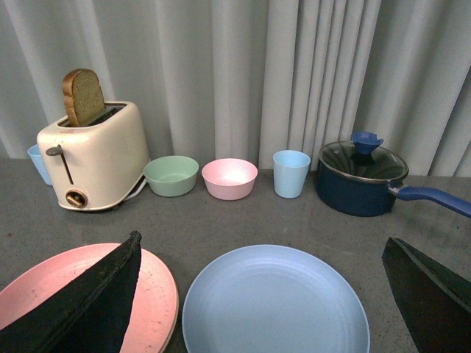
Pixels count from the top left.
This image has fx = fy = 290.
[request] The light blue round matte plate located at (262, 298) sideways from the fingers: how far?
[reply] 2.8 cm to the right.
[request] Distance, please: fingertips to the pink plate located at (154, 312).
[reply] 33.1 cm.
[request] How far back from the lens is the light blue round matte plate located at (262, 298)?
[reply] 40.2 cm.
